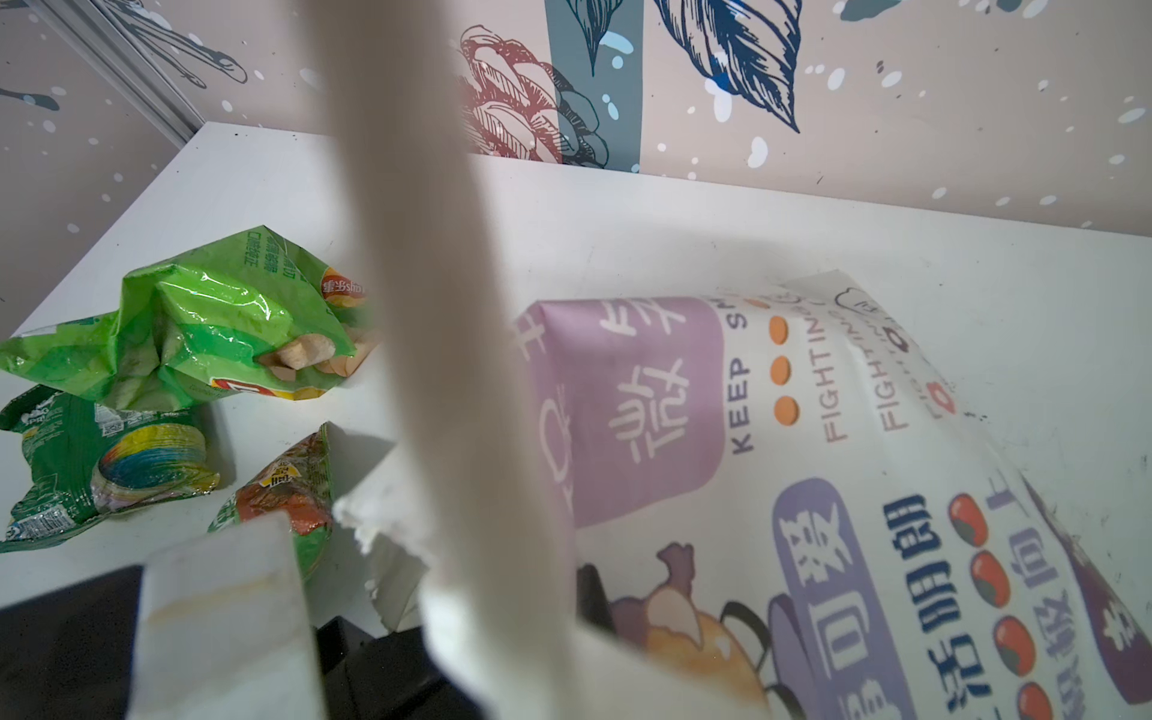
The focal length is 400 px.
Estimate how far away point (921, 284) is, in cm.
33.3
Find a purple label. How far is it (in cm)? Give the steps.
Pixel: (854, 661)
Edges: (797, 617), (876, 594)
Size in the image = √((876 − 797)² + (617 − 594)²) = 82 px
True size ≈ 2.7 cm
Distance = focal length × true size / size in the image = 400 × 2.7 / 82 = 13.2 cm
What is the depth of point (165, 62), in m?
0.50
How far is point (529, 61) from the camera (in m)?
0.38
